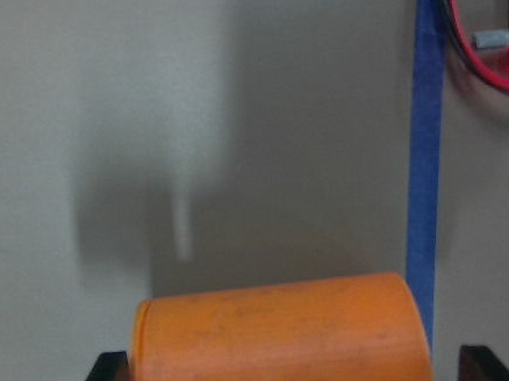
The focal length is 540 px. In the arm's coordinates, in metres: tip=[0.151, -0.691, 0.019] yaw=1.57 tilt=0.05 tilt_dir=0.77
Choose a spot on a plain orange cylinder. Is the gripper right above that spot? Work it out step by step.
Plain orange cylinder: pixel (322, 360)
Where the gripper would land: (289, 361)
Gap right in the image ≈ 0.007 m
Gap up in the image ≈ 0.009 m
Image right, in the arm's axes = (cos(yaw), sin(yaw)) = (cos(1.57), sin(1.57)) = (0.001, 1.000)
Image up, in the arm's axes = (-sin(yaw), cos(yaw)) = (-1.000, 0.001)
Move = gap right × image right + gap up × image up = 0.007 × (0.001, 1.000) + 0.009 × (-1.000, 0.001) = (-0.009, 0.007) m
Target = tip + move = (0.151, -0.691) + (-0.009, 0.007) = (0.142, -0.684) m
Length of the move = √((-0.009)² + 0.007²) = 0.011 m
Lined up (within 0.02 m)? 0.011 < 0.02, so yes
